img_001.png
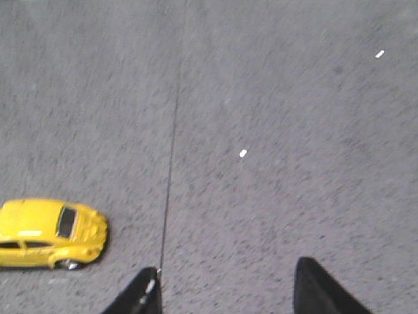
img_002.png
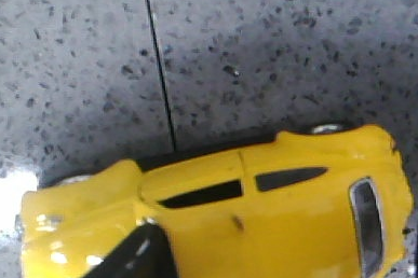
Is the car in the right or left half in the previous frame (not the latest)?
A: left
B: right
A

